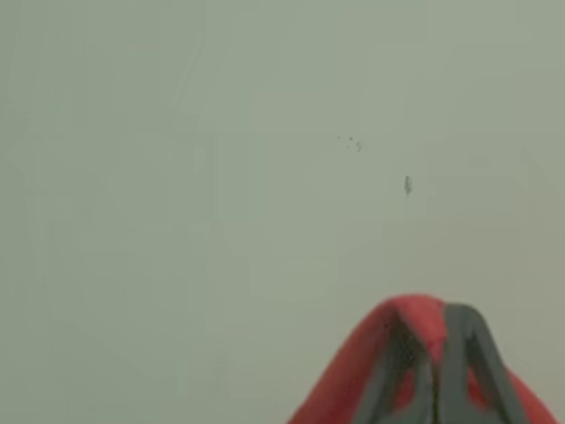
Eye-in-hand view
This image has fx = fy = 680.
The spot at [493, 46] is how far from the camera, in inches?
about 12.7 in

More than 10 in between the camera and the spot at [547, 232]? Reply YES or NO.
YES

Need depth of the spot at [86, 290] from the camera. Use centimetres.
about 32.8 cm

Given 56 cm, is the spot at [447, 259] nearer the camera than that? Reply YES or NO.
YES

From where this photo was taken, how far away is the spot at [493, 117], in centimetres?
about 32.5 cm

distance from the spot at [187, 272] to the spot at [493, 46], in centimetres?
about 18.1 cm

